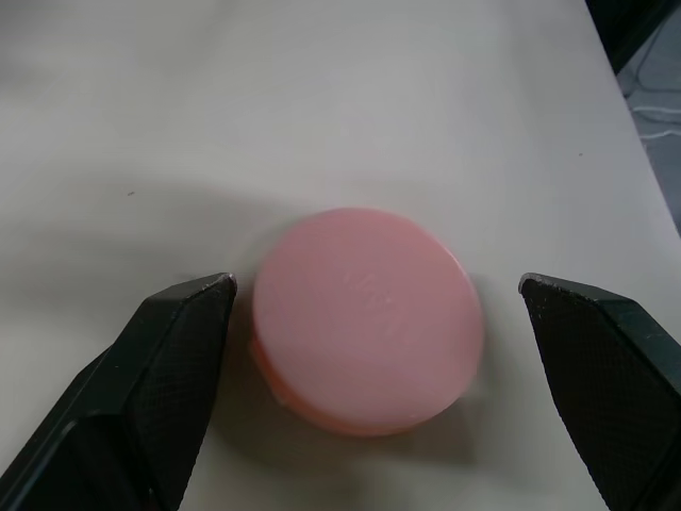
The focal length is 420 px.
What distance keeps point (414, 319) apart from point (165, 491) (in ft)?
0.184

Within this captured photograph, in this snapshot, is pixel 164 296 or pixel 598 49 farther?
pixel 598 49

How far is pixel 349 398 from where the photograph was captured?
8.1 centimetres

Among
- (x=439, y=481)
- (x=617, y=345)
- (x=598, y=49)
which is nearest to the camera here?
(x=617, y=345)

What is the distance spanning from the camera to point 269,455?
0.287ft

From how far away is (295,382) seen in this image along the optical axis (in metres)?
0.080

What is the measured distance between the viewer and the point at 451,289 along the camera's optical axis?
9.7 cm

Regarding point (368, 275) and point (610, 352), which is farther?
point (368, 275)

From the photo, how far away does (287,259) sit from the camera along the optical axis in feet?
0.304

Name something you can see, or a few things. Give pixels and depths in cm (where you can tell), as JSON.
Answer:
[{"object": "round pink sponge", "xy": [367, 318], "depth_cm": 8.9}, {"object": "pale table", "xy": [320, 96]}]

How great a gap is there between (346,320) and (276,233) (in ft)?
0.156

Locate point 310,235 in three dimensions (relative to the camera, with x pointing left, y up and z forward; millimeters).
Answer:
(7, 4, 97)

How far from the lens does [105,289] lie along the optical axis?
109mm

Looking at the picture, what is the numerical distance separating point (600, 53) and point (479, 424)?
23.7cm

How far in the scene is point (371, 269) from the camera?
9.5 cm

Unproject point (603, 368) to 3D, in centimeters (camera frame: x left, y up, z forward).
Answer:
(-4.5, -2.0, 7.0)

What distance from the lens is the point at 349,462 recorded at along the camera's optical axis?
91 millimetres
